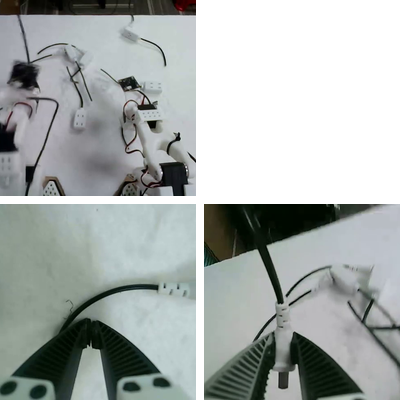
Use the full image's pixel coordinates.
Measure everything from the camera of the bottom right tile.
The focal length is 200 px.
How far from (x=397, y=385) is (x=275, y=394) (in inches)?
5.79

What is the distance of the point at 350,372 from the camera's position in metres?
0.26

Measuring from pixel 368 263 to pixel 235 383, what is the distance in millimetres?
310

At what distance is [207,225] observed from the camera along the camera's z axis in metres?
1.04

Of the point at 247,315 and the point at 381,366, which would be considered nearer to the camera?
the point at 381,366

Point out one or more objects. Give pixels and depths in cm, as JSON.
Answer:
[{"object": "white two-prong plug", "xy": [282, 349], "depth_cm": 12.4}]

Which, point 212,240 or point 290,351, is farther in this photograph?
point 212,240

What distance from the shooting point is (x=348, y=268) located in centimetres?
34.9

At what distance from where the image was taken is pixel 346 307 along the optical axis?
1.010 ft

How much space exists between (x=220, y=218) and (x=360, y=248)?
1124 mm

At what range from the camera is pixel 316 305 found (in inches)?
12.67

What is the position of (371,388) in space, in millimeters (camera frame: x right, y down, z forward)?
(81, 101, 242)

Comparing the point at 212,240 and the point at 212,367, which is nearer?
the point at 212,367

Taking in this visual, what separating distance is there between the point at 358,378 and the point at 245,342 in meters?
0.17

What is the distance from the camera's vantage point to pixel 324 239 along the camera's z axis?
40.7 cm

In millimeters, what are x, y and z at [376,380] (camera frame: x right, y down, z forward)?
(88, 92, 246)

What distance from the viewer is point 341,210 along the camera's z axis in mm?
1589

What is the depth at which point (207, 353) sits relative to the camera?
0.32m
